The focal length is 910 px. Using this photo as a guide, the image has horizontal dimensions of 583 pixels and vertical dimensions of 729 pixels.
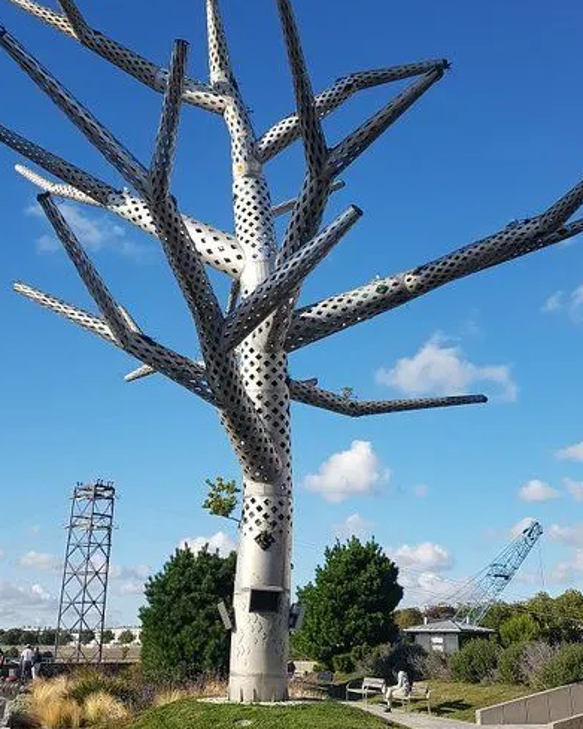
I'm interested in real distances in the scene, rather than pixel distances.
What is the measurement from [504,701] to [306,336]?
37.6 ft

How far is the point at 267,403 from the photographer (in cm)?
1482

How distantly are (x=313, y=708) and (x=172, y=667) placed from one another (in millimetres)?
8464

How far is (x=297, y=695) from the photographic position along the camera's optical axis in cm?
1599

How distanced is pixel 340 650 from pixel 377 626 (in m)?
1.67

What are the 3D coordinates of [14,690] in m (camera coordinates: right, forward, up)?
(-6.61, 21.58, -7.78)

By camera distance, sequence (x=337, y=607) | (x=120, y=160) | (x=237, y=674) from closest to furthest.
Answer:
1. (x=120, y=160)
2. (x=237, y=674)
3. (x=337, y=607)

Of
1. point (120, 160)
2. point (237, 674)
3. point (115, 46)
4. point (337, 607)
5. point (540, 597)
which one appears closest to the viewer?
point (120, 160)

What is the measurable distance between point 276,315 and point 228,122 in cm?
471

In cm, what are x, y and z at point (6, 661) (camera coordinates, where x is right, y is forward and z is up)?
(-1068, 3392, -1111)

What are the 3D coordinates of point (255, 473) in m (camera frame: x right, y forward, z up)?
(-0.56, 14.15, -1.69)

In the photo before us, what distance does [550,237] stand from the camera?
1387cm

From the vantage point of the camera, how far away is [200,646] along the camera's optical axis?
20.1m

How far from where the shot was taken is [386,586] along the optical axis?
114 feet

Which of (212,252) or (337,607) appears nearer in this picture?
(212,252)

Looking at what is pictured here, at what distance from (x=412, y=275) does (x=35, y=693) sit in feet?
34.9

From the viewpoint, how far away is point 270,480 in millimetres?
14269

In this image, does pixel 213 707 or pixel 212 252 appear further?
pixel 212 252

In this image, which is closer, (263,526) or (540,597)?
(263,526)

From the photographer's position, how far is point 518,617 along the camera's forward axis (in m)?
33.8

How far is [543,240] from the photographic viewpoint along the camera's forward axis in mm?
13819

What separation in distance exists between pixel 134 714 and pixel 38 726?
317 cm

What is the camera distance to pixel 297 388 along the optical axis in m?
17.0
